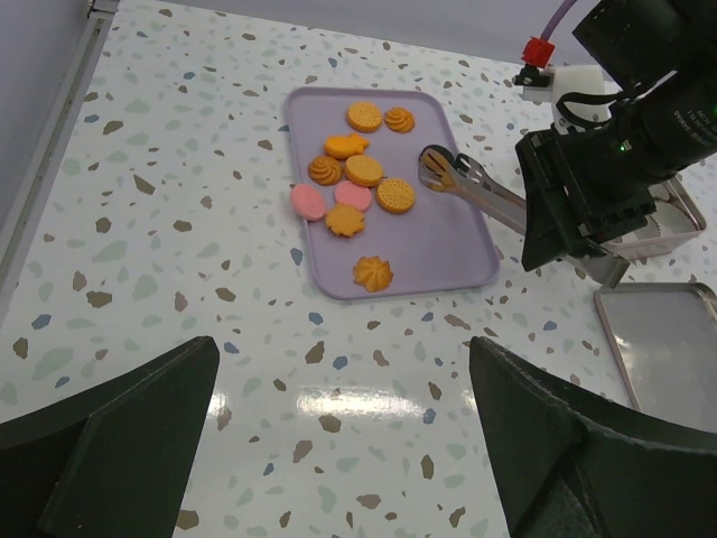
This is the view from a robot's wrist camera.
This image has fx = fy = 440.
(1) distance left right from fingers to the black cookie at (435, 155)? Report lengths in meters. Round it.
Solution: 0.08 m right
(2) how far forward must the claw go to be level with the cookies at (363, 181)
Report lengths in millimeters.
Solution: Roughly 341 mm
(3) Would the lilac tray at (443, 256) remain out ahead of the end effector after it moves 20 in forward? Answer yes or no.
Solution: No
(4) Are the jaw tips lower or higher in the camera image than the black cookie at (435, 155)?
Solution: Lower
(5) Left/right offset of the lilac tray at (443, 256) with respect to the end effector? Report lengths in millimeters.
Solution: 100 mm right
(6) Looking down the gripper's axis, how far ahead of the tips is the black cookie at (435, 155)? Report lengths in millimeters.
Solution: Roughly 322 mm
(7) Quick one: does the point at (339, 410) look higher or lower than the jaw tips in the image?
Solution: Lower
